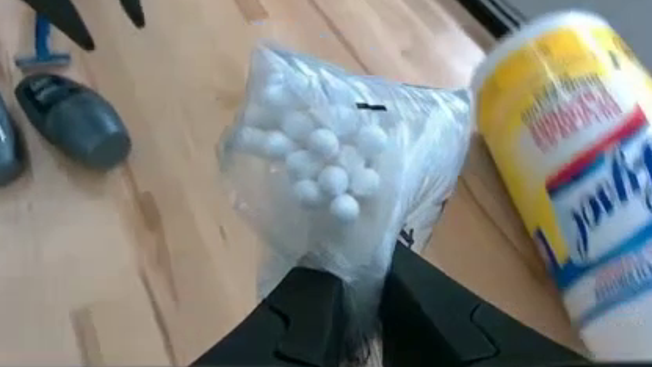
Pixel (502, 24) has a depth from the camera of 18.5in.
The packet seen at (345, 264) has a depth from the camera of 3.6in.
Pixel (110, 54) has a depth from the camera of 16.4in.
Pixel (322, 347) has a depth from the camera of 2.5in.
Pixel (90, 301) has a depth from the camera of 11.7in.
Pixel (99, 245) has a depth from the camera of 12.6in.
